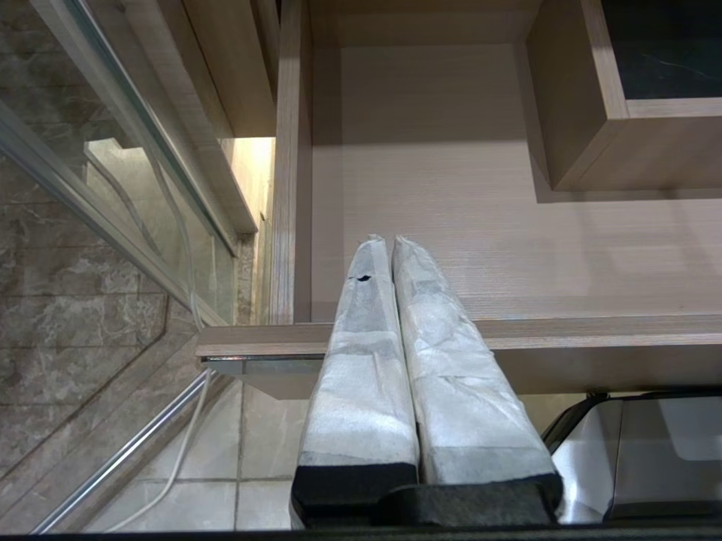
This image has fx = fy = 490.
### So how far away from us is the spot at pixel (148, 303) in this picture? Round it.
approximately 26 inches

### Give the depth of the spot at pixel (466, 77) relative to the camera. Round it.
approximately 21 inches

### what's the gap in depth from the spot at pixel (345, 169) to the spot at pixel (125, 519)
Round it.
approximately 3 inches

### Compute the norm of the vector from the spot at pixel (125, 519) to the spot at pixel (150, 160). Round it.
approximately 17 inches

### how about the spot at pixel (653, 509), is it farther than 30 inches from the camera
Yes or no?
no

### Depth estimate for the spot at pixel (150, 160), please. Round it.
approximately 16 inches

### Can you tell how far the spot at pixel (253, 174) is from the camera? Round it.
approximately 26 inches

